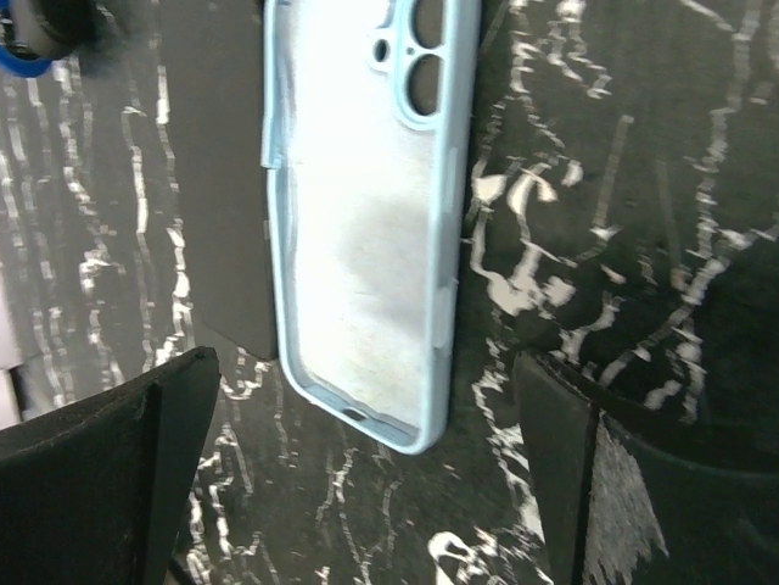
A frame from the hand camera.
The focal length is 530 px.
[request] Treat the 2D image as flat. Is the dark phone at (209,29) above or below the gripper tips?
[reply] above
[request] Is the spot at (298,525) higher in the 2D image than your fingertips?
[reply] no
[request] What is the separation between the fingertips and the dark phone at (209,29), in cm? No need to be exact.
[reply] 15
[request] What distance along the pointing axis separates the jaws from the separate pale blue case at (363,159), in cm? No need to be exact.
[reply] 6
